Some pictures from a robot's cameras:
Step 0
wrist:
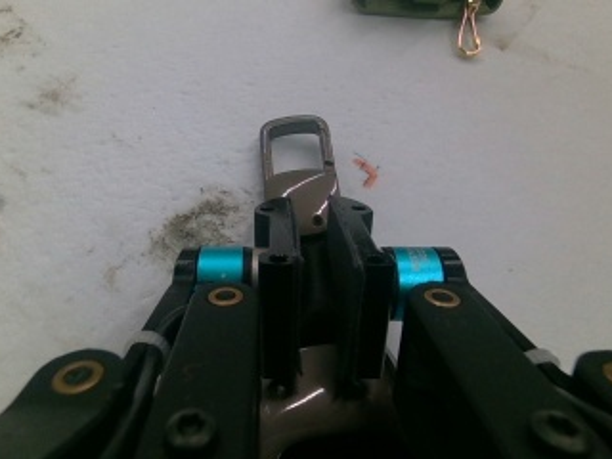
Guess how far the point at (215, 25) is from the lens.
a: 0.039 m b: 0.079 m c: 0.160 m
c
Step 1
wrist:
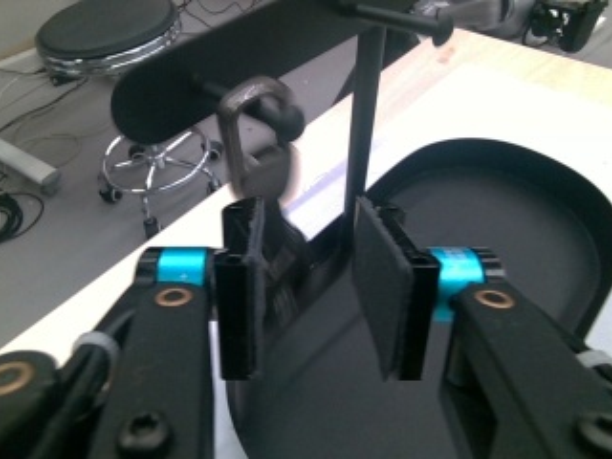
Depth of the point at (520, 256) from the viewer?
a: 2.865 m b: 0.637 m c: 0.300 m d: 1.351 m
c
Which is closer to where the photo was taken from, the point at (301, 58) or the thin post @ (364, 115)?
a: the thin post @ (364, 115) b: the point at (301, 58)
b
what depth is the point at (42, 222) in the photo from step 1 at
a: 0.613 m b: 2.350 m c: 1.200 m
c
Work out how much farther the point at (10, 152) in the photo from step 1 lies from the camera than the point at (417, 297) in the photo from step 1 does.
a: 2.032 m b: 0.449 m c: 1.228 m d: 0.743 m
c
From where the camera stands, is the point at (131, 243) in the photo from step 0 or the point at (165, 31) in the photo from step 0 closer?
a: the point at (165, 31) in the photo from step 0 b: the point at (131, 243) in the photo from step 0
b
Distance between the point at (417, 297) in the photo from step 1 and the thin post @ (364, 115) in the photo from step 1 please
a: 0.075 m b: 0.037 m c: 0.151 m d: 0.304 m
c
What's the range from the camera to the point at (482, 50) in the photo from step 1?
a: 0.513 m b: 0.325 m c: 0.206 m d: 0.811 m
a
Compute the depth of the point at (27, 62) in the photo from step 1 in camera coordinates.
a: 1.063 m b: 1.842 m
b
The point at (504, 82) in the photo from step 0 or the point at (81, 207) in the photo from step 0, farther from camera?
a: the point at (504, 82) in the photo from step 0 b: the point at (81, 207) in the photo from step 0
a
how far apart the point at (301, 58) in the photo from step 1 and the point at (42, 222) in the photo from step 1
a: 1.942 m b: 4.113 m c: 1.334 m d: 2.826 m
c
